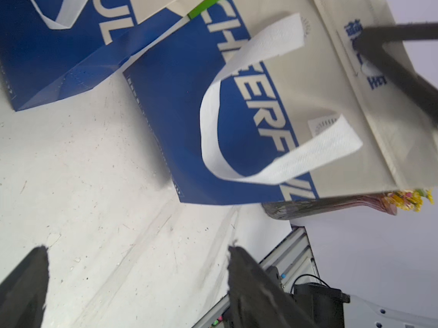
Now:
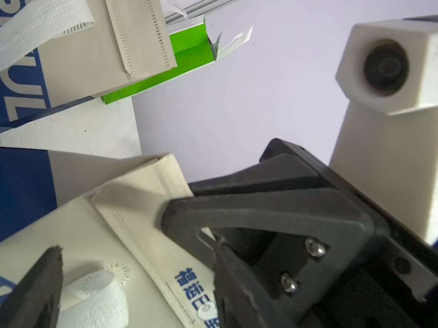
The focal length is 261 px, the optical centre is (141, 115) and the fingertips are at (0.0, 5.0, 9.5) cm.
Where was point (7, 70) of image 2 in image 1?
out of view
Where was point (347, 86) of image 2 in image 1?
out of view
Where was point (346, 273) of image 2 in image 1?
out of view
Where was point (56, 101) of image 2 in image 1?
[141, 16]
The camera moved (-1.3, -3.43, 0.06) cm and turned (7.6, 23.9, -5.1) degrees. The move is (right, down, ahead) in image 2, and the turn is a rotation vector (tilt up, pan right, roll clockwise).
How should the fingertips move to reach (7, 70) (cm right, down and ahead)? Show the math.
Match in image 1: out of view, so can't triangulate
Depth by eye ≈ 17.4 cm
Right of the camera ≈ -8.9 cm
Down from the camera ≈ -2.8 cm
From the fingertips = (right, down, depth) - fingertips = (-8.9, -2.8, 17.4) - (0.0, 5.0, 9.5) = (-8.9, -7.8, 7.9) cm
Between the fingers? no
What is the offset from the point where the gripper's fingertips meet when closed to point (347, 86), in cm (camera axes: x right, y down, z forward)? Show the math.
Match in image 1: out of view, so can't triangulate
Depth by eye ≈ 12.1 cm
Right of the camera = (x - centre x) × depth / focal length = (347 - 141) × 12.1 / 261 = 9.6 cm
Down from the camera = (y - centre y) × depth / focal length = (86 - 115) × 12.1 / 261 = -1.3 cm
From the fingertips = (right, down, depth) - fingertips = (9.6, -1.3, 12.1) - (0.0, 5.0, 9.5) = (9.6, -6.3, 2.6) cm
Between the fingers? no
